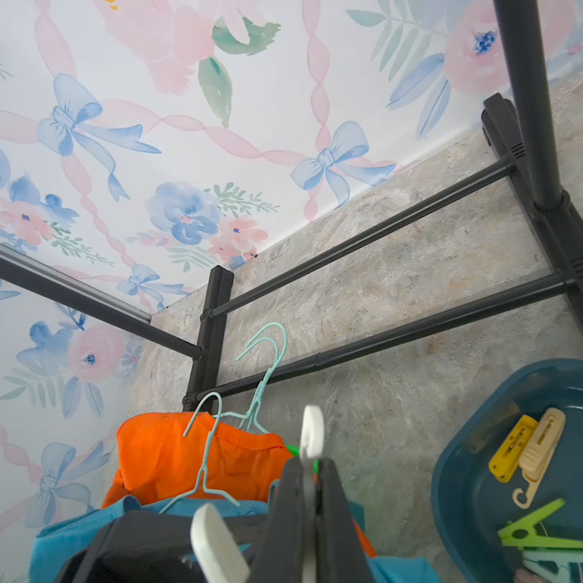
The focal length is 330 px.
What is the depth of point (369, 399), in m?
0.394
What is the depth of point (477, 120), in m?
0.487
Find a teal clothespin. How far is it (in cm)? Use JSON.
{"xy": [534, 557], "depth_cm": 24.1}
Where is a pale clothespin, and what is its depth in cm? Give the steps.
Position in the image: (540, 448)
Opposite edges: (514, 503), (557, 409)
Size in the image = √((557 - 514)² + (503 - 409)²) = 103 px
Physical size ≈ 8.0 cm
Distance from the camera = focal length × physical size / size in the image = 330 × 8.0 / 103 = 25.6 cm
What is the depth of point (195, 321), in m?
0.731
